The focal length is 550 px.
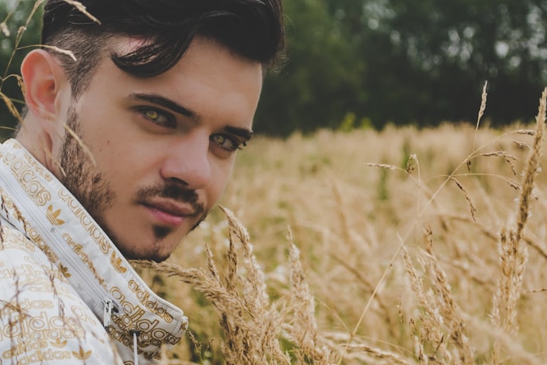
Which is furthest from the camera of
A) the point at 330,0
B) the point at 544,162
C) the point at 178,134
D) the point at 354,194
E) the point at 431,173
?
the point at 330,0

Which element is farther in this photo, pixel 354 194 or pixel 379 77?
pixel 379 77

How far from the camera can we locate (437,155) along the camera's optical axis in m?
9.93

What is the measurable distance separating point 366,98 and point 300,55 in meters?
10.1

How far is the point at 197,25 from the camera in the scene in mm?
1512

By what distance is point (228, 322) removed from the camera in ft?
4.36

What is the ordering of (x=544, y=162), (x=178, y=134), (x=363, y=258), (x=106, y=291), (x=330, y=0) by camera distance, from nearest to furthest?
(x=106, y=291), (x=178, y=134), (x=363, y=258), (x=544, y=162), (x=330, y=0)

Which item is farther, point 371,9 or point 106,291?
point 371,9

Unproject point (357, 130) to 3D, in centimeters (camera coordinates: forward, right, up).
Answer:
(1777, 273, 168)

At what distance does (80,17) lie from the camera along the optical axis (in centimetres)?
162

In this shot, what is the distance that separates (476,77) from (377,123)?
757 centimetres

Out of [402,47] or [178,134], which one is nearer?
[178,134]

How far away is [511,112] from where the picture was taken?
34252 mm

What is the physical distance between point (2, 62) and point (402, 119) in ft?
89.1

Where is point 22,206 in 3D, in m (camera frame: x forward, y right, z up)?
(1.19, -0.54, -0.05)

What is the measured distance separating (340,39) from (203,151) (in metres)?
33.9

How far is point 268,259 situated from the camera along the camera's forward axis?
14.7ft

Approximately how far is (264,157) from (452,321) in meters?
13.9

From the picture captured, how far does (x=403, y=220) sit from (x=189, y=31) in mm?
3488

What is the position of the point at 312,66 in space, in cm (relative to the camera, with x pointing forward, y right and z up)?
(3074, 219, 644)

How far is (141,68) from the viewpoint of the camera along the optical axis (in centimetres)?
142

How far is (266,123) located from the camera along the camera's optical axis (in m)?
29.2

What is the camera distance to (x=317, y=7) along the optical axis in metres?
32.0
